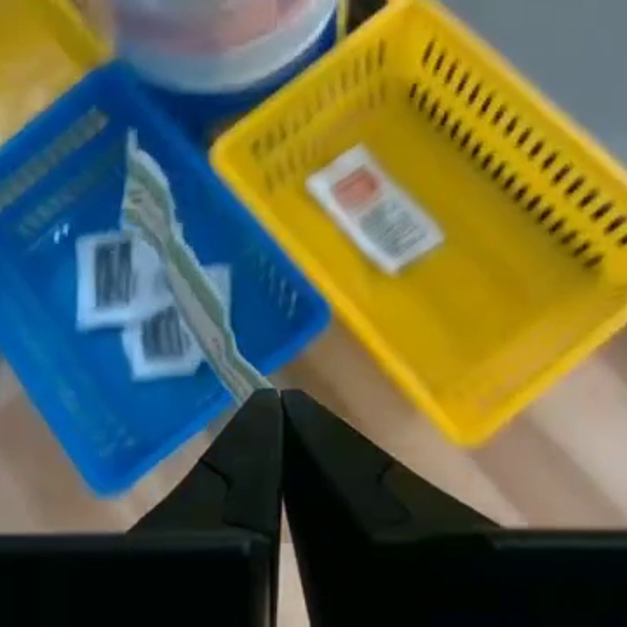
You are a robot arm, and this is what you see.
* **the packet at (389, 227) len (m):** 0.061
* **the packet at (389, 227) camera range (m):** 0.267
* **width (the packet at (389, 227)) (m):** 0.033
